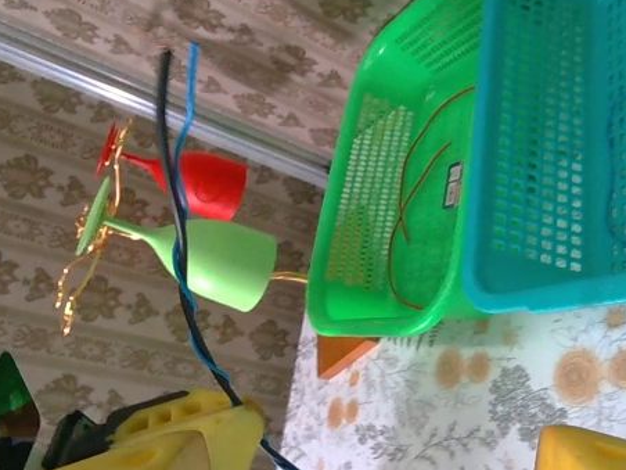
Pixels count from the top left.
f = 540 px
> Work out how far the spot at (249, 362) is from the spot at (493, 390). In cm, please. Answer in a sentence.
The distance from the spot at (249, 362) to the spot at (493, 390) is 50.4 cm.
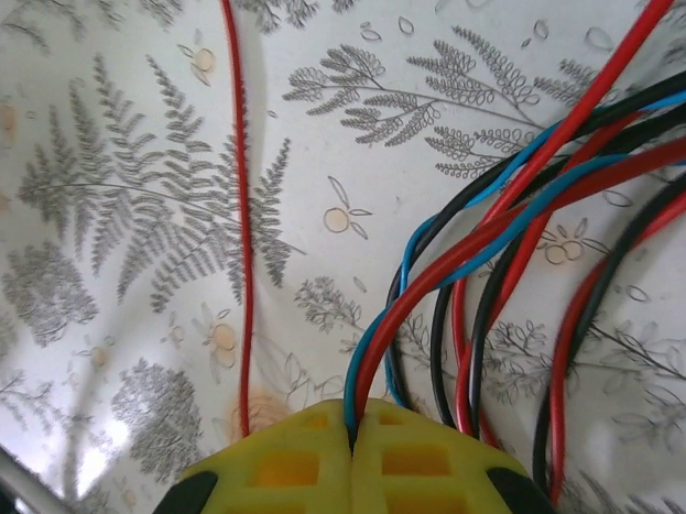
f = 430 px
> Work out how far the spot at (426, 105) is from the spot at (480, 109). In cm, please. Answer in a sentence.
The distance from the spot at (426, 105) to the spot at (480, 109) is 1.5 cm.
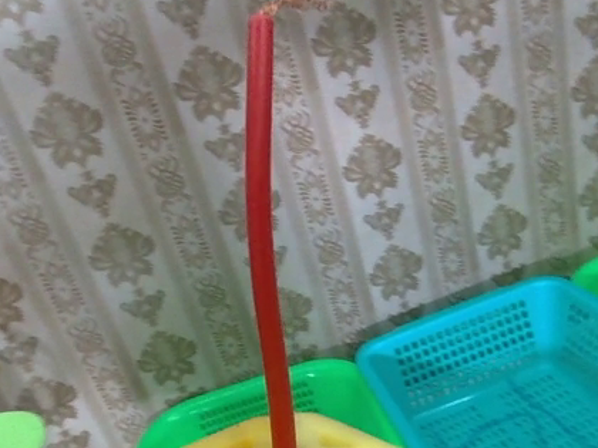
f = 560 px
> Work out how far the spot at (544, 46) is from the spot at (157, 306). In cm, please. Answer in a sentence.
The distance from the spot at (544, 46) to the spot at (157, 306) is 50.9 cm.
